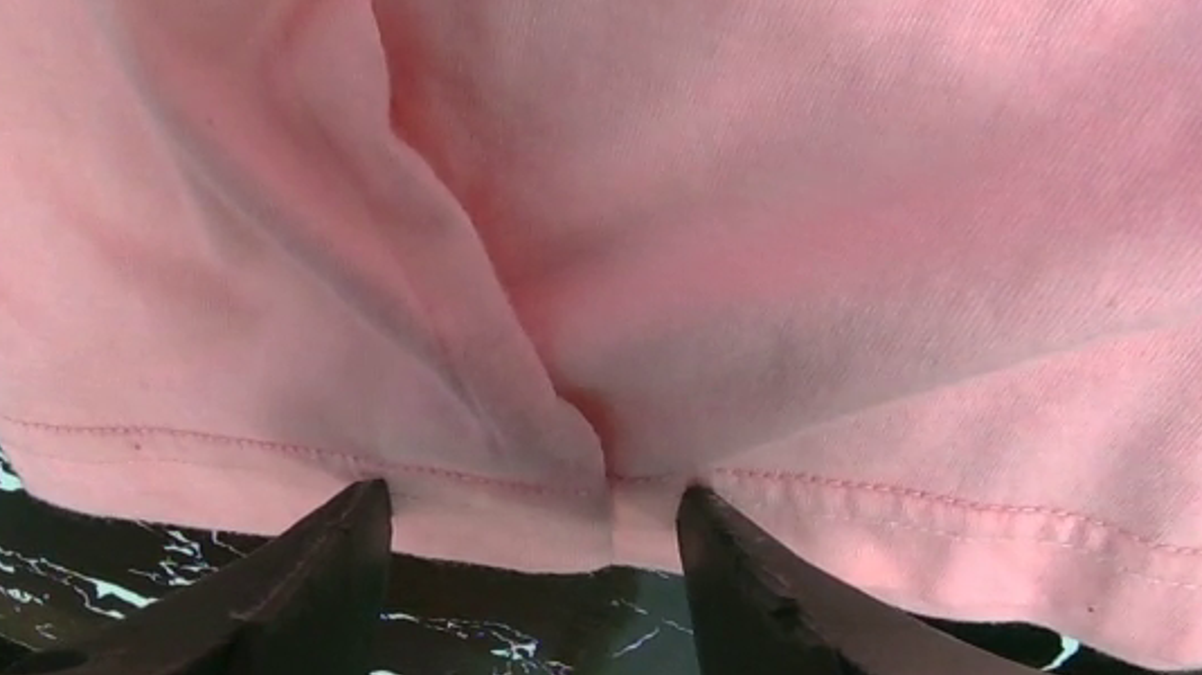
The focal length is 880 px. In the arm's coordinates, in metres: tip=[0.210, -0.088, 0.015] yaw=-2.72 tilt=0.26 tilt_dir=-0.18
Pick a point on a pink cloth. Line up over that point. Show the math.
Pink cloth: at (554, 185)
Going straight down, the gripper lands at: (534, 509)
Gap right in the picture ≈ 0.002 m
Gap up in the picture ≈ 0.059 m
Picture right, in the arm's axes = (cos(yaw), sin(yaw)) = (cos(-2.72), sin(-2.72)) = (-0.912, -0.409)
Picture up, in the arm's axes = (-sin(yaw), cos(yaw)) = (0.409, -0.912)
Move = gap right · picture right + gap up · picture up = 0.002 · (-0.912, -0.409) + 0.059 · (0.409, -0.912) = (0.022, -0.055) m
Target = tip + move = (0.210, -0.088) + (0.022, -0.055) = (0.232, -0.143) m
Distance to move = √(0.022² + (-0.055)²) = 0.059 m
Lined up before moving (within 0.02 m)? 0.059 ≥ 0.02, so no
